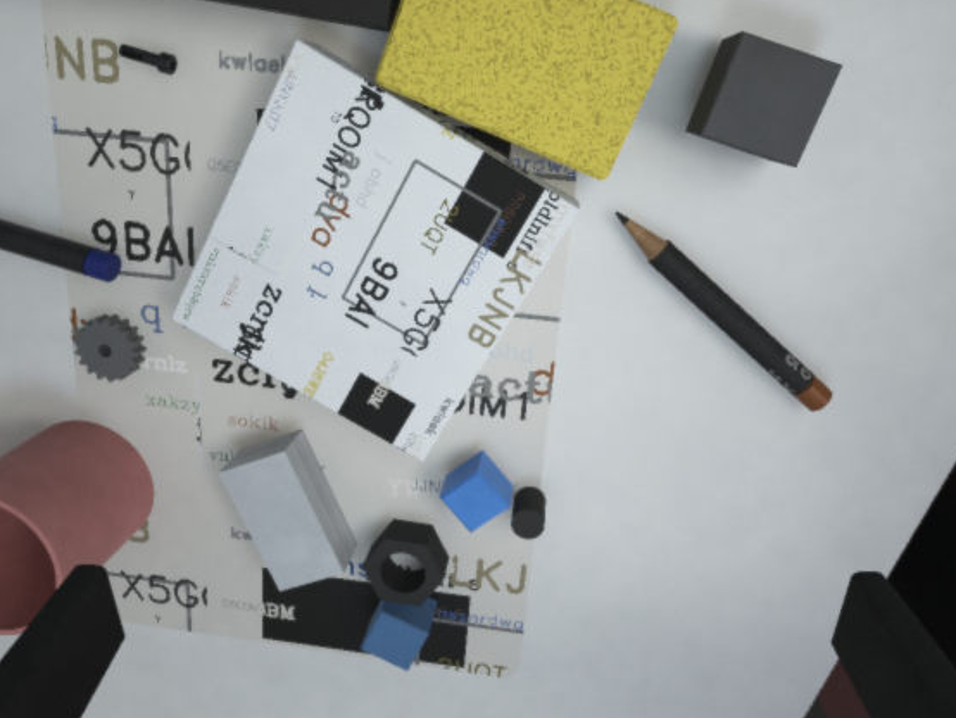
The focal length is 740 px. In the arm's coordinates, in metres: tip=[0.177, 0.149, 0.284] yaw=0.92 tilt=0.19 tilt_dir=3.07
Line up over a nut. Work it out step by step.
Nut: at (397, 577)
Going straight down, the gripper lands at: (537, 268)
Offset right in the picture ≈ -0.072 m
Offset up in the picture ≈ -0.181 m
Picture right, in the arm's axes = (cos(yaw), sin(yaw)) = (cos(0.92), sin(0.92)) = (0.606, 0.796)
Picture up, in the arm's axes = (-sin(yaw), cos(yaw)) = (-0.796, 0.606)
Move = offset right × picture right + offset up × picture up = -0.072 × (0.606, 0.796) + (-0.181) × (-0.796, 0.606) = (0.100, -0.167) m
Goal = tip + move = (0.177, 0.149) + (0.100, -0.167) = (0.277, -0.018) m
Distance to move = √(0.100² + (-0.167)²) = 0.195 m
Lined up already (within 0.02 m)? 0.195 ≥ 0.02, so no
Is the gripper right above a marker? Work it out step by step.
Marker: at (729, 316)
Going straight down, the gripper lands at: (537, 268)
Offset right in the picture ≈ 0.089 m
Offset up in the picture ≈ -0.024 m
Picture right, in the arm's axes = (cos(yaw), sin(yaw)) = (cos(0.92), sin(0.92)) = (0.606, 0.796)
Picture up, in the arm's axes = (-sin(yaw), cos(yaw)) = (-0.796, 0.606)
Move = offset right × picture right + offset up × picture up = 0.089 × (0.606, 0.796) + (-0.024) × (-0.796, 0.606) = (0.073, 0.056) m
Goal = tip + move = (0.177, 0.149) + (0.073, 0.056) = (0.250, 0.205) m
Distance to move = √(0.073² + 0.056²) = 0.092 m
Lined up (within 0.02 m)? 0.092 ≥ 0.02, so no
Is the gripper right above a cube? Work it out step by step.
Cube: at (763, 97)
Going straight down, the gripper lands at: (537, 268)
Offset right in the picture ≈ 0.087 m
Offset up in the picture ≈ 0.072 m
Picture right, in the arm's axes = (cos(yaw), sin(yaw)) = (cos(0.92), sin(0.92)) = (0.606, 0.796)
Picture up, in the arm's axes = (-sin(yaw), cos(yaw)) = (-0.796, 0.606)
Move = offset right × picture right + offset up × picture up = 0.087 × (0.606, 0.796) + 0.072 × (-0.796, 0.606) = (-0.005, 0.113) m
Goal = tip + move = (0.177, 0.149) + (-0.005, 0.113) = (0.172, 0.262) m
Distance to move = √((-0.005)² + 0.113²) = 0.113 m
Lined up (within 0.02 m)? 0.113 ≥ 0.02, so no
